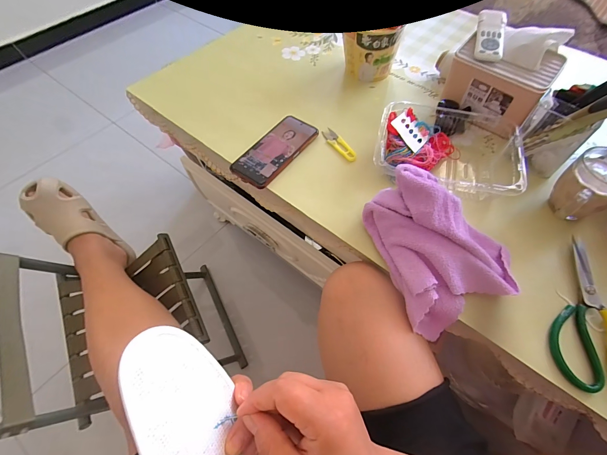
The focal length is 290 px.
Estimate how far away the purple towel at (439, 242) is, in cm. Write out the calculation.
Endpoints: (398, 164), (472, 293)
Physical size ≈ 21.1 cm
Apparent size = √((472 - 398)² + (293 - 164)²) = 149 px
Depth = focal length · physical size / apparent size = 290 · 21.1 / 149 = 41.1 cm
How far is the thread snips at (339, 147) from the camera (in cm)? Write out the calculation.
Endpoints: (323, 131), (355, 159)
Physical size ≈ 8.1 cm
Apparent size = √((355 - 323)² + (159 - 131)²) = 43 px
Depth = focal length · physical size / apparent size = 290 · 8.1 / 43 = 54.6 cm
